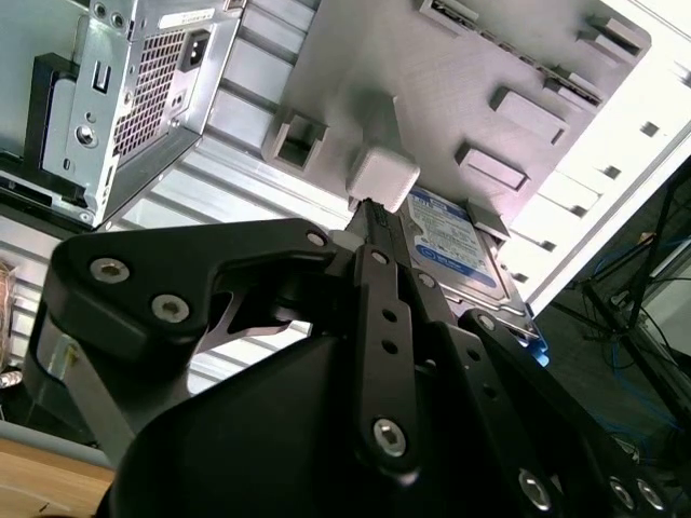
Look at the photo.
- Could you check which is nearer to the camera, the spot at <506, 305> or the spot at <49, 334>? Tell me briefly.
- Closer: the spot at <49, 334>
- Estimate the camera's range to the spot at <590, 89>. Answer in a sentence.
- The camera is 28.6 cm from the spot at <590, 89>.
- Range to the spot at <611, 183>? Answer in a sentence.
- The depth is 35.4 cm.
- Estimate depth: the spot at <610, 294>. Tell me briefly.
- 137.0 cm or so.
- Report the depth value at the spot at <19, 240>. Tell me briefly.
- 40.5 cm.
- camera to the spot at <284, 117> distance pls
Tell me briefly.
- Approximately 30.7 cm.
- Could you tell me how far apart the spot at <611, 183> and the spot at <19, 240> really are? Tell me briefly.
- Around 53.9 cm, point to point.
